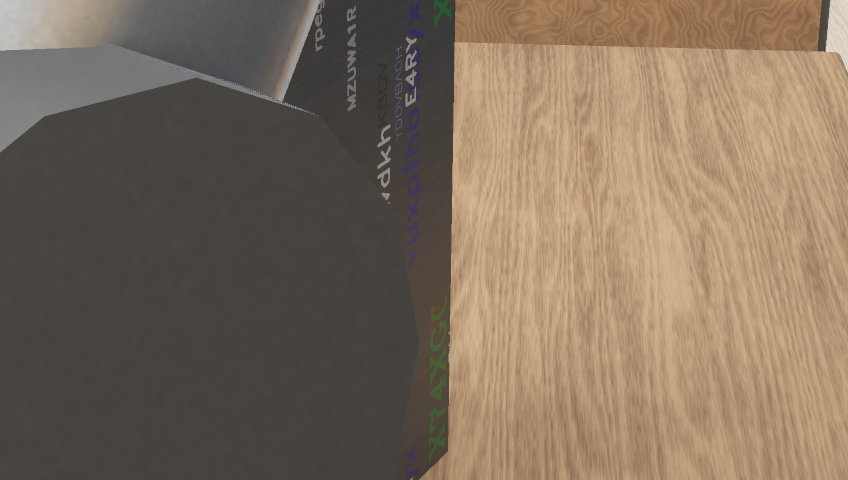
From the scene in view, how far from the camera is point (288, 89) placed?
1.524 feet

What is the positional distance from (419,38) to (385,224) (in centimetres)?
25.0

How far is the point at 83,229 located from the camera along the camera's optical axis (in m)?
0.240

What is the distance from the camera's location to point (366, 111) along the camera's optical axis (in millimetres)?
502

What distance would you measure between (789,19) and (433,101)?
22.67 inches

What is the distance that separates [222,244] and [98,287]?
1.9cm

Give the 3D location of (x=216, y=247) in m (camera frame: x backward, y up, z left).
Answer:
(-0.256, -0.001, 0.026)

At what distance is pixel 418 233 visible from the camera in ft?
1.779

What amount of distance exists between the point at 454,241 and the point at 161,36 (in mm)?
472

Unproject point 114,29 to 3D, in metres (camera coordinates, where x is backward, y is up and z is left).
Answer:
(-0.257, 0.026, 0.039)

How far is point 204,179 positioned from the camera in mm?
251

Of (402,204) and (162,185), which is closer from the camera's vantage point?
(162,185)

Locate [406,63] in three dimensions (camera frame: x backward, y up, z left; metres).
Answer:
(-0.517, 0.044, 0.004)

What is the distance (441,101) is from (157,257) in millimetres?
295

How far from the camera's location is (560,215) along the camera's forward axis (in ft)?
2.470

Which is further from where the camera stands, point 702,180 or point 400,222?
point 702,180

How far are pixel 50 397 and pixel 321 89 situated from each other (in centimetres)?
24.1

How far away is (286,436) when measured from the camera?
274 millimetres

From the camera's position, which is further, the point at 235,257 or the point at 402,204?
the point at 402,204

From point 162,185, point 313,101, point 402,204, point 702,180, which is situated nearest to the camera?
point 162,185

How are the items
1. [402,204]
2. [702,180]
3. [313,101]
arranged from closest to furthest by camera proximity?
[313,101] < [402,204] < [702,180]

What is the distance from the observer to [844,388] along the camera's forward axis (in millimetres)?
629

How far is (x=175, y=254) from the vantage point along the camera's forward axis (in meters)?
0.251
